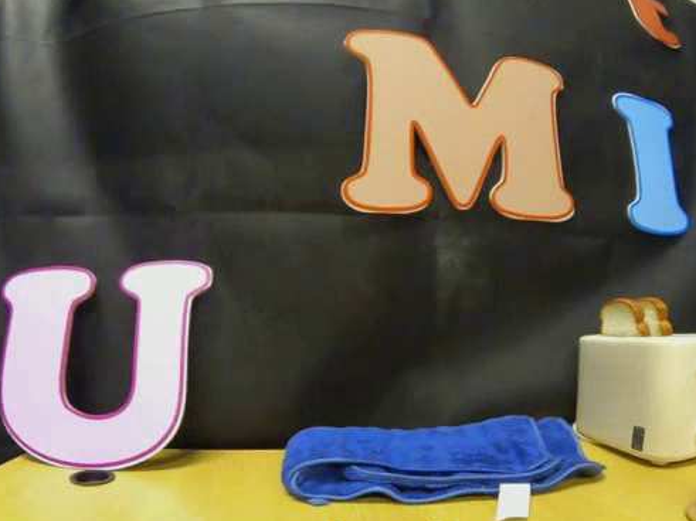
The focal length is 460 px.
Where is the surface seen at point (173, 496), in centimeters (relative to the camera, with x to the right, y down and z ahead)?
(-19.5, 27.5, 39.8)

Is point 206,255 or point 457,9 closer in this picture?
point 206,255

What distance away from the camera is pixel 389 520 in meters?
0.344

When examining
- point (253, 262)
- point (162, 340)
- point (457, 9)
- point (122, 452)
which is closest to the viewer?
point (122, 452)

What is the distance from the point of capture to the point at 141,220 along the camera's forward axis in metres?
0.599

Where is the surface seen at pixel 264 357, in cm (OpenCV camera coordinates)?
(-11.8, 14.9, 60.6)

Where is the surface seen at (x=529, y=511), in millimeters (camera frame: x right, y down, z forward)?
(167, 261, 334)

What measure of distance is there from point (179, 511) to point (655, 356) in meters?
0.568

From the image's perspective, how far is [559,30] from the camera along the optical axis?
2.334ft

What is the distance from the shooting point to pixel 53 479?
1.324ft

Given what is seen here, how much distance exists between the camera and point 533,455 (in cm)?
45.2

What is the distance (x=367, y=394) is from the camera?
620 millimetres

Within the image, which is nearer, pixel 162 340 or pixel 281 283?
pixel 162 340

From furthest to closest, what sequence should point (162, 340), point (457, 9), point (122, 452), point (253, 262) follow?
1. point (457, 9)
2. point (253, 262)
3. point (162, 340)
4. point (122, 452)

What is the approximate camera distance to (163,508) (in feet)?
1.176

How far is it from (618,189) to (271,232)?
58.7 cm

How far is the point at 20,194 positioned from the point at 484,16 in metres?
0.827

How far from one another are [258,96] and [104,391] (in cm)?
52.5

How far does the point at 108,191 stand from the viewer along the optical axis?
0.595 meters

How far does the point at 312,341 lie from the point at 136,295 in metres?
0.259

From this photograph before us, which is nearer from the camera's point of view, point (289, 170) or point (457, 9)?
point (289, 170)

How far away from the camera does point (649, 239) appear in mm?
694

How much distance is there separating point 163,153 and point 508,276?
545mm
